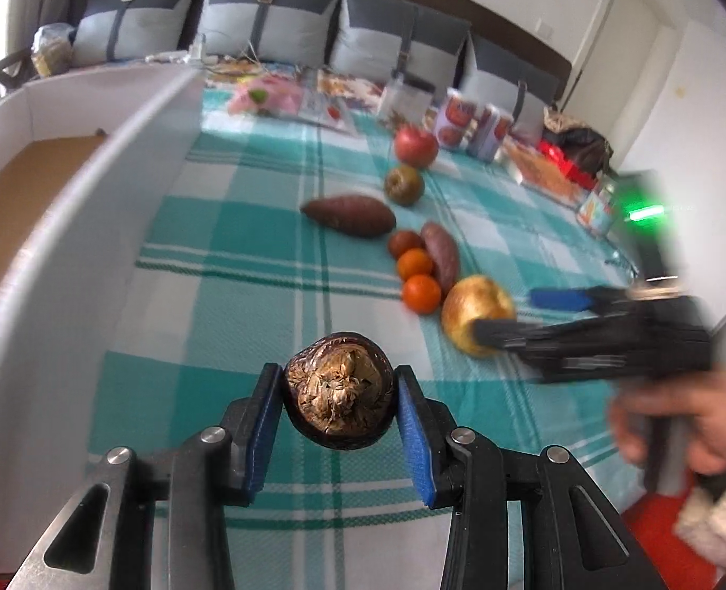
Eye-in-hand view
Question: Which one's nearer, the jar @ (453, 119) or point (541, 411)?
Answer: point (541, 411)

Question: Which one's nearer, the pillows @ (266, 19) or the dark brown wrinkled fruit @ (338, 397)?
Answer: the dark brown wrinkled fruit

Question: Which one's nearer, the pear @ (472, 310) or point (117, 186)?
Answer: point (117, 186)

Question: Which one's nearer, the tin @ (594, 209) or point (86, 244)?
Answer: point (86, 244)

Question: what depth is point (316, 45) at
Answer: approximately 97.3cm

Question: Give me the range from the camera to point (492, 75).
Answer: approximately 112.2cm

